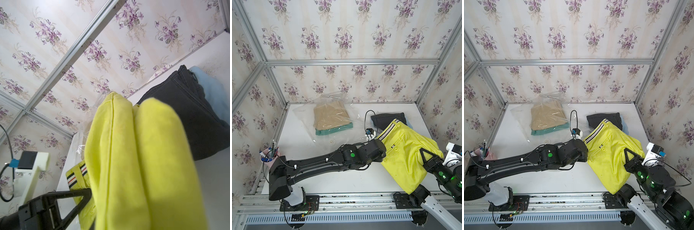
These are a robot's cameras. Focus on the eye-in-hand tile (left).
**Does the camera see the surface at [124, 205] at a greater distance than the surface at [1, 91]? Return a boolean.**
False

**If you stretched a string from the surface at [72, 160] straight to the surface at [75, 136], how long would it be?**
0.219 meters.

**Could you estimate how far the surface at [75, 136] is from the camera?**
1.037 meters.

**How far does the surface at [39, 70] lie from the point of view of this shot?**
0.779 meters.

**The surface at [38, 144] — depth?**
0.937 meters.

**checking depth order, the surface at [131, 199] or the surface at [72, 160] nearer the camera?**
The surface at [131, 199].

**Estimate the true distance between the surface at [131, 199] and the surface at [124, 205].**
0.004 meters.

